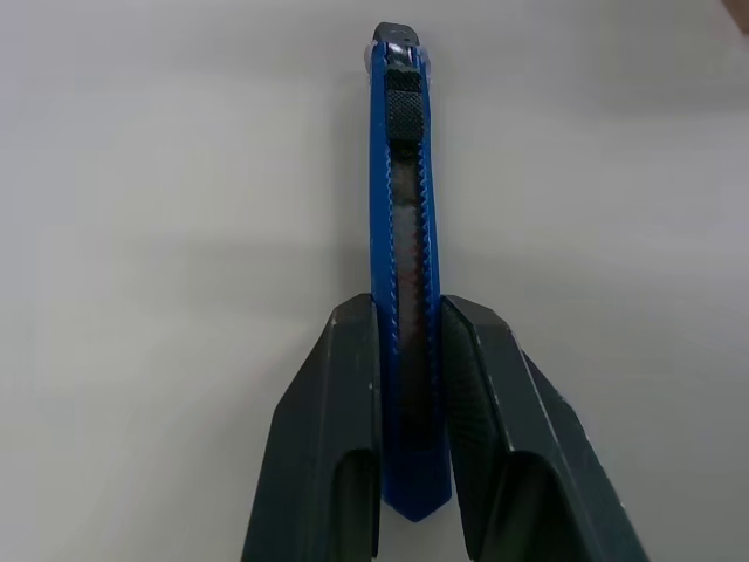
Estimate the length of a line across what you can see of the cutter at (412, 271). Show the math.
True size ≈ 1.4 cm
Edge pixels: (371, 273), (438, 270)
Size in pixels = √((438 - 371)² + (273 - 270)²) = 67 px
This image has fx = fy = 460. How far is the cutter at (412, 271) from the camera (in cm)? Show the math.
Depth = focal length · true size / size in pixels = 460 · 1.4 / 67 = 9.6 cm
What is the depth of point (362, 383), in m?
0.07
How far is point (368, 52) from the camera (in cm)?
11.5
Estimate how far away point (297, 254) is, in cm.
10.7
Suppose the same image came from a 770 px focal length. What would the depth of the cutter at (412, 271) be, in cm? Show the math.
Depth = focal length · true size / size in pixels = 770 · 1.4 / 67 = 16.1 cm
